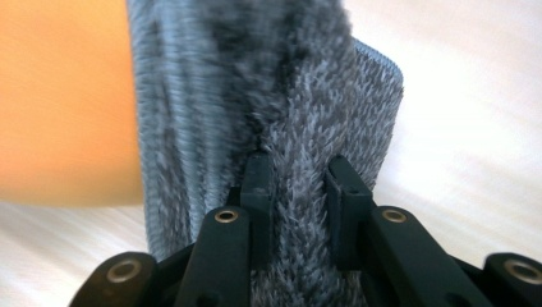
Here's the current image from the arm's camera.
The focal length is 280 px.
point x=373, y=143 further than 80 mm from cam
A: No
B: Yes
B
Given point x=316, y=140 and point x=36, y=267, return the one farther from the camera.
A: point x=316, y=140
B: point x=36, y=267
B
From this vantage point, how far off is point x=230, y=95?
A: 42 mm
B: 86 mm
B
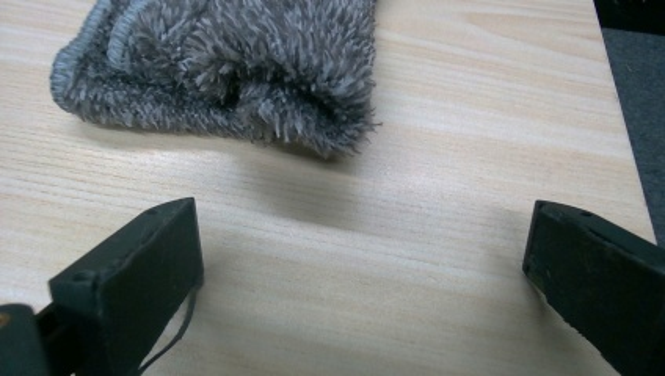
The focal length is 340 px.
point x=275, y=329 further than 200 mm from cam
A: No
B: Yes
A
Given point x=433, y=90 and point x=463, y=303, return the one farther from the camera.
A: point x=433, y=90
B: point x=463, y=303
A
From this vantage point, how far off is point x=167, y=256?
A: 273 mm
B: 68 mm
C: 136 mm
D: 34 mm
B
